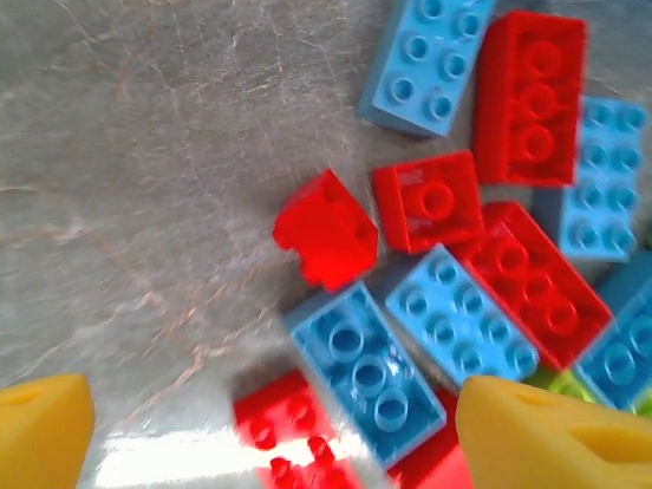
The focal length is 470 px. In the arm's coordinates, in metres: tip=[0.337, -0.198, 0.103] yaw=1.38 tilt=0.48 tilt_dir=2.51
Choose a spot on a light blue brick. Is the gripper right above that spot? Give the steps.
Light blue brick: at (430, 44)
Spot straight below the gripper: (227, 309)
Offset right in the image ≈ 0.072 m
Offset up in the image ≈ 0.098 m
Image right, in the arm's axes = (cos(yaw), sin(yaw)) = (cos(1.38), sin(1.38)) = (0.190, 0.982)
Image up, in the arm's axes = (-sin(yaw), cos(yaw)) = (-0.982, 0.190)
Move = offset right × image right + offset up × image up = 0.072 × (0.190, 0.982) + 0.098 × (-0.982, 0.190) = (-0.083, 0.089) m
Target = tip + move = (0.337, -0.198) + (-0.083, 0.089) = (0.254, -0.109) m
Length of the move = √((-0.083)² + 0.089²) = 0.122 m
Lined up (within 0.02 m)? 0.122 ≥ 0.02, so no
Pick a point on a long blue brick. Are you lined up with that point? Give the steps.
Long blue brick: at (428, 292)
Spot straight below the gripper: (227, 309)
Offset right in the image ≈ 0.073 m
Offset up in the image ≈ 0.008 m
Image right, in the arm's axes = (cos(yaw), sin(yaw)) = (cos(1.38), sin(1.38)) = (0.190, 0.982)
Image up, in the arm's axes = (-sin(yaw), cos(yaw)) = (-0.982, 0.190)
Move = offset right × image right + offset up × image up = 0.073 × (0.190, 0.982) + 0.008 × (-0.982, 0.190) = (0.006, 0.073) m
Target = tip + move = (0.337, -0.198) + (0.006, 0.073) = (0.343, -0.125) m
Length of the move = √(0.006² + 0.073²) = 0.073 m
Lined up (within 0.02 m)? 0.073 ≥ 0.02, so no
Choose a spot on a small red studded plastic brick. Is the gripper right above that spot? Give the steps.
Small red studded plastic brick: at (428, 197)
Spot straight below the gripper: (227, 309)
Offset right in the image ≈ 0.074 m
Offset up in the image ≈ 0.043 m
Image right, in the arm's axes = (cos(yaw), sin(yaw)) = (cos(1.38), sin(1.38)) = (0.190, 0.982)
Image up, in the arm's axes = (-sin(yaw), cos(yaw)) = (-0.982, 0.190)
Move = offset right × image right + offset up × image up = 0.074 × (0.190, 0.982) + 0.043 × (-0.982, 0.190) = (-0.028, 0.081) m
Target = tip + move = (0.337, -0.198) + (-0.028, 0.081) = (0.309, -0.117) m
Length of the move = √((-0.028)² + 0.081²) = 0.086 m
Lined up (within 0.02 m)? 0.086 ≥ 0.02, so no
